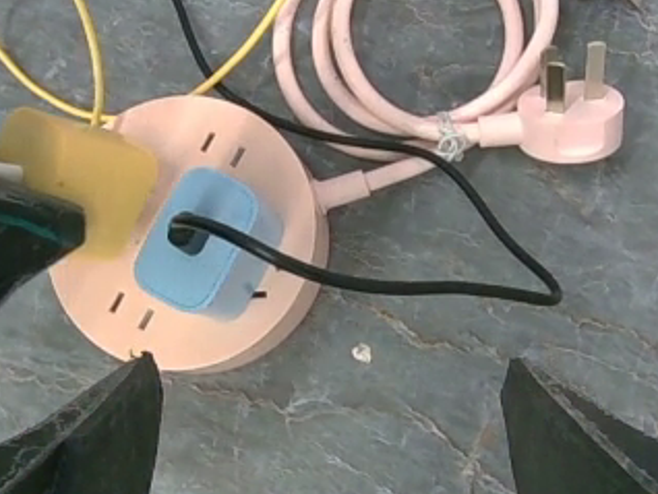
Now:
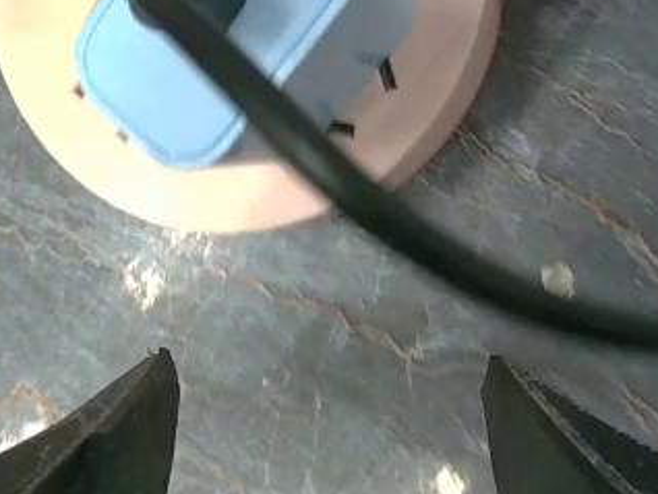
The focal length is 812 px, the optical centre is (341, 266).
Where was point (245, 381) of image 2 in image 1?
[189, 447]
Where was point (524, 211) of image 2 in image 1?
[338, 318]
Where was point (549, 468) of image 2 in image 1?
on the gripper
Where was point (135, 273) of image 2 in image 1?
hidden
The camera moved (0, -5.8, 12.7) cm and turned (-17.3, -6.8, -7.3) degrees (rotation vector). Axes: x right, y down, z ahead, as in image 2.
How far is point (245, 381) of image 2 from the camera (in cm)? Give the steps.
In image 1: (189, 447)
Lens distortion: small
Corrected for the turn = (189, 447) rotated by (17.3, 6.8, 7.3) degrees = (284, 184)
Disparity in y = 184 - 381 = -197 px
Pixels from centre = 184 - 266 = -82 px
Depth = (focal length × move down - pixels from centre × move ahead) / disparity = (812 × (-5.8) - (-82) × 12.7) / (-197) = (-4709.6 - (-1041.4)) / (-197) = -3668.2 / (-197) = 18.6 cm
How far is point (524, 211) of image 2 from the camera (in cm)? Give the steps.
In image 1: (338, 318)
Lens distortion: small
Corrected for the turn = (338, 318) rotated by (17.3, 6.8, 7.3) degrees = (446, 74)
Disparity in y = 74 - 211 = -137 px
Pixels from centre = 74 - 266 = -192 px
Depth = (focal length × move down - pixels from centre × move ahead) / disparity = (812 × (-5.8) - (-192) × 12.7) / (-137) = (-4709.6 - (-2438.4)) / (-137) = -2271.2 / (-137) = 16.6 cm
